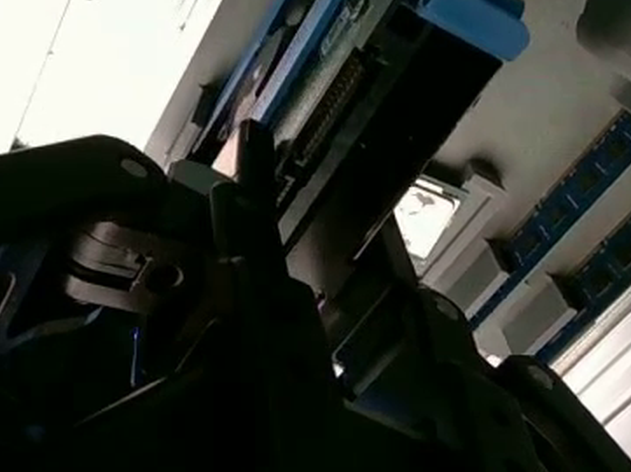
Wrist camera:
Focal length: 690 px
Camera distance of the disk at pixel (451, 0)? A rough figure will do. Tell me briefly.
Answer: Depth: 113 millimetres.
Camera distance of pixel (614, 84)? A rough figure will do. Tell me briefly.
Answer: Depth: 281 millimetres.
Camera distance of pixel (577, 58)? A rough figure will do. Tell me briefly.
Answer: Depth: 275 millimetres.
Camera distance of pixel (217, 275)? A rough figure will do. Tell me briefly.
Answer: Depth: 100 millimetres.
Camera distance of pixel (602, 280)? A rough figure will do. Tell me briefly.
Answer: Depth: 307 millimetres.
Camera distance of pixel (137, 268)? A rough figure will do. Tell me briefly.
Answer: Depth: 108 millimetres.
Can you tell how far pixel (467, 240) is from the camera? A rough figure will do. Answer in a sentence.
Answer: Its depth is about 304 millimetres.
How far back from the lens is pixel (343, 180)? A rough figure will do. Tell me briefly.
Answer: About 131 millimetres from the camera.
